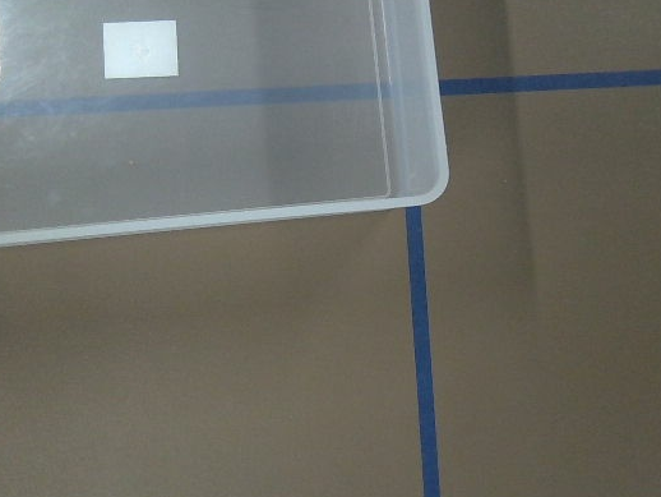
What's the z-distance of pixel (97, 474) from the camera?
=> approx. 14.3 in
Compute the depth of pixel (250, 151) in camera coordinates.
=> approx. 14.6 in
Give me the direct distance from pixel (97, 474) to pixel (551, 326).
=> approx. 11.6 in
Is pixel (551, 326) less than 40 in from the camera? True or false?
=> true
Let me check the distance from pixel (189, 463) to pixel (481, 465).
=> approx. 7.1 in
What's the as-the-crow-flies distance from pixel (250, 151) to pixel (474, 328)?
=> approx. 7.0 in
